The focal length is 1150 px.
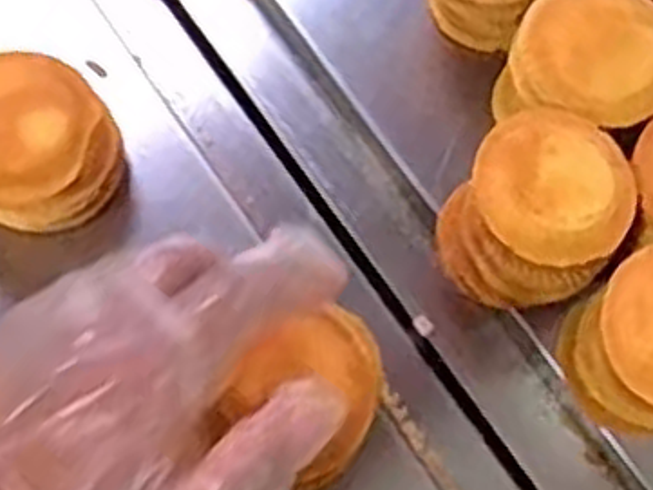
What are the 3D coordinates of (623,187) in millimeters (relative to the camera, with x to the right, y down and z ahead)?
(129, -25, 490)

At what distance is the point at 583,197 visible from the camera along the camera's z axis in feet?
1.59

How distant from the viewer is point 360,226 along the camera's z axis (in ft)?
1.95

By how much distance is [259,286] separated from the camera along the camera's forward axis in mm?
374

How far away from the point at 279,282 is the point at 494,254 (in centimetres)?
16.3

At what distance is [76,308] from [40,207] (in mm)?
177

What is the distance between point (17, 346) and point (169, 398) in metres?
0.05

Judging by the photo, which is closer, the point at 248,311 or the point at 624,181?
the point at 248,311

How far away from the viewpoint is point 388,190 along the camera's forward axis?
1.967ft

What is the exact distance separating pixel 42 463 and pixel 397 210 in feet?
0.94

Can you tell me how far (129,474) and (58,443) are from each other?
2.3 centimetres

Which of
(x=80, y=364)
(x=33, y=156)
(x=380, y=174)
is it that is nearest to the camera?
(x=80, y=364)

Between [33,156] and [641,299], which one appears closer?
[641,299]

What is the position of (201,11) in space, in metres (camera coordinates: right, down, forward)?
(-0.069, -0.129, 0.640)

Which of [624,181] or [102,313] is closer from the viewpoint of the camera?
[102,313]

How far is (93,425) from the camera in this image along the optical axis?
348 mm

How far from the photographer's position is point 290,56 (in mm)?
633

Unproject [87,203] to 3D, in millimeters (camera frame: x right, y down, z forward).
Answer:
(-111, -20, 549)

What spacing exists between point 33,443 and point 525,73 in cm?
28.3

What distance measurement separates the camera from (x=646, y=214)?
0.49 metres

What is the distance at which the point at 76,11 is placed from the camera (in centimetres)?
64.4

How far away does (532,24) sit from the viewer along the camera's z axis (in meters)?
0.52

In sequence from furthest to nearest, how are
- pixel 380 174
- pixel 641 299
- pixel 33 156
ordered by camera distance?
pixel 380 174 → pixel 33 156 → pixel 641 299
